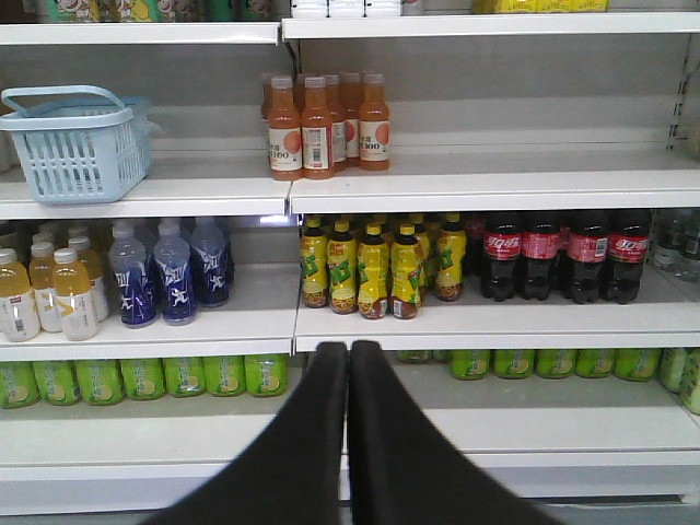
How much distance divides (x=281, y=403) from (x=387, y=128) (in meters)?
0.692

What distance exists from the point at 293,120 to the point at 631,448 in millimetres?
972

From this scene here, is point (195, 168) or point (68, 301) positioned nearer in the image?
point (68, 301)

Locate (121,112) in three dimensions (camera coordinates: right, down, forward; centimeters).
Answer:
(-38.1, -22.7, 92.2)

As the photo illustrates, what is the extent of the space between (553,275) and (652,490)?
1.690 ft

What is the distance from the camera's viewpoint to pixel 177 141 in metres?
1.287

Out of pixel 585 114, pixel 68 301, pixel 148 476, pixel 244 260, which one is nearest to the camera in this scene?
pixel 68 301

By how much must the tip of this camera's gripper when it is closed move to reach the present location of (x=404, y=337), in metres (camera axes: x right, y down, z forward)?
(0.114, 0.154, 0.974)

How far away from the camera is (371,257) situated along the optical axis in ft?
3.617

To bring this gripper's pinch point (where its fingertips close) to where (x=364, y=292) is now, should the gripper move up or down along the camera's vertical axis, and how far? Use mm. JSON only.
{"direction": "down", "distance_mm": 67}

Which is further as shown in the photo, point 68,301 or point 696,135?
point 696,135

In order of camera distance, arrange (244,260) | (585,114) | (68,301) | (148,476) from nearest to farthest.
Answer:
1. (68,301)
2. (148,476)
3. (585,114)
4. (244,260)

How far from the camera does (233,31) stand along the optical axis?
0.872 metres

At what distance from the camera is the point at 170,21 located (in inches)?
38.76

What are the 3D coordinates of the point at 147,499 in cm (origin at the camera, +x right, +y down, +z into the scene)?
(-43.7, 55.3, 119.3)

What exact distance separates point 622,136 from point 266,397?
1058mm

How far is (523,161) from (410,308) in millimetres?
416

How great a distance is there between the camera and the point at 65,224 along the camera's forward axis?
3.885 ft

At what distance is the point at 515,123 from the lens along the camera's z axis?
50.48 inches

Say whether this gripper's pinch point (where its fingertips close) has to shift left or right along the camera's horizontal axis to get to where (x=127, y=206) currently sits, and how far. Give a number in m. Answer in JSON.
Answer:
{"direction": "left", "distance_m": 0.394}

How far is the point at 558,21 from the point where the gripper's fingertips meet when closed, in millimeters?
910

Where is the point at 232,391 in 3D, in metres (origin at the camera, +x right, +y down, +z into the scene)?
(-0.280, 0.352, 1.323)

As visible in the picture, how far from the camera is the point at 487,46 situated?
1227 mm

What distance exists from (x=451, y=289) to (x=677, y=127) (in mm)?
662

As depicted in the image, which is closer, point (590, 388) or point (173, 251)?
point (173, 251)

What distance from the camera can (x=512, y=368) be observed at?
1.338m

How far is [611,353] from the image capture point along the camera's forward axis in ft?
4.323
